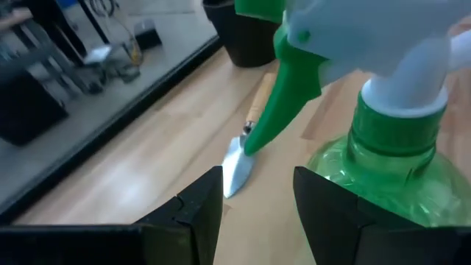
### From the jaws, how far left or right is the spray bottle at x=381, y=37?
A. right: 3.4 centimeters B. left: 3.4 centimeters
A. right: 3.4 centimeters

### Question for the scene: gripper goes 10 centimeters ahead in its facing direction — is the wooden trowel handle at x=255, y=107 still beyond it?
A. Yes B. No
A. Yes

